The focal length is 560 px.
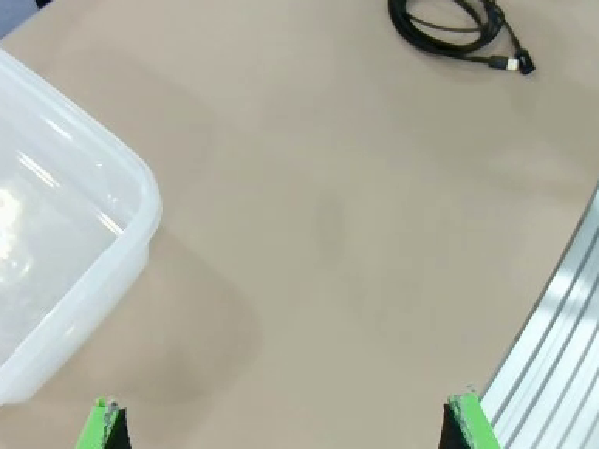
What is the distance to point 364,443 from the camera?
0.41m

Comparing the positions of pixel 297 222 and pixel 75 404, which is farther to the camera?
pixel 297 222

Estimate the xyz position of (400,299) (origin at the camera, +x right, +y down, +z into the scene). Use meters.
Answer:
(0.085, 0.063, 0.467)

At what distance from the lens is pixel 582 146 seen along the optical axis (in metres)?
0.57

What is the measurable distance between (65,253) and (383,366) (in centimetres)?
27.9

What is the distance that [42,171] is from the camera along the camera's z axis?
1.539 ft

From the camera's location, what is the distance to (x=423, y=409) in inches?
16.88

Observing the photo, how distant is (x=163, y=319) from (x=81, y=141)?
15.3cm

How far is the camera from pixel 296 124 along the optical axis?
528mm

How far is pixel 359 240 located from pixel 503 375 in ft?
0.87

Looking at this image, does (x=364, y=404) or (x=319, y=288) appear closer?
(x=364, y=404)

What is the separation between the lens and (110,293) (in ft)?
1.26

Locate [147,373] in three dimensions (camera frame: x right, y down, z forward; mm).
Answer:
(-118, 115, 413)

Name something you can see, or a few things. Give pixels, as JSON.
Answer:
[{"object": "clear bin", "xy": [141, 203]}]

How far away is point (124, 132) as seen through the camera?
503 mm

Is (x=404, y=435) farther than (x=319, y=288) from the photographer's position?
No

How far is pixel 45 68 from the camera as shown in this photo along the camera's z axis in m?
0.53

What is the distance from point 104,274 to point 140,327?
4.46 inches
